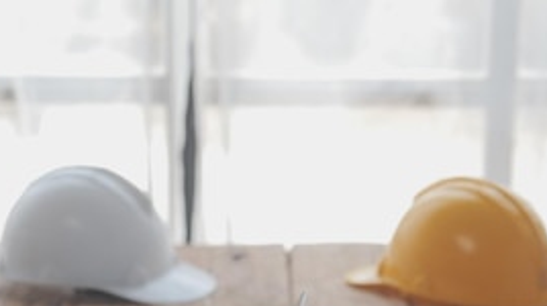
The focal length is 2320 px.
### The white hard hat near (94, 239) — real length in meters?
about 0.22 m

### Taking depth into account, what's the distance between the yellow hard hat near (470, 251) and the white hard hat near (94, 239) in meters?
about 0.39 m

